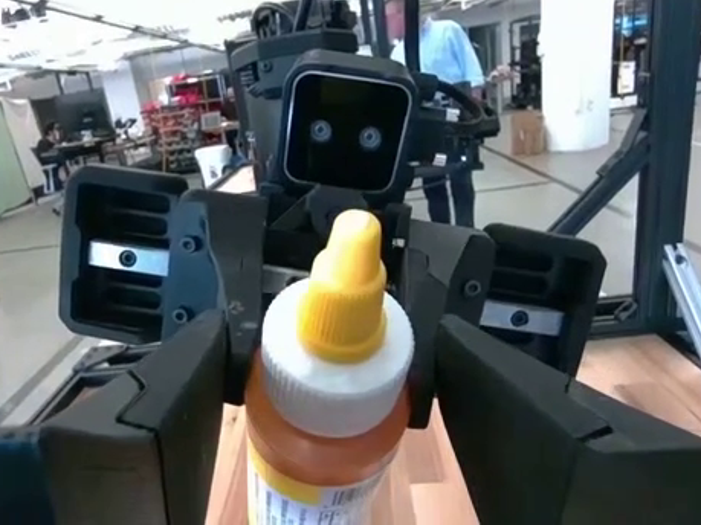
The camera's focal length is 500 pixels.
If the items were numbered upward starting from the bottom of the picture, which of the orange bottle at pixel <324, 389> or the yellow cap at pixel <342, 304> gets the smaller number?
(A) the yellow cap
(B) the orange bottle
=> (B) the orange bottle
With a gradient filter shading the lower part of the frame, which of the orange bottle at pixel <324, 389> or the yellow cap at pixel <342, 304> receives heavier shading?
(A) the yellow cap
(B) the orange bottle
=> (B) the orange bottle
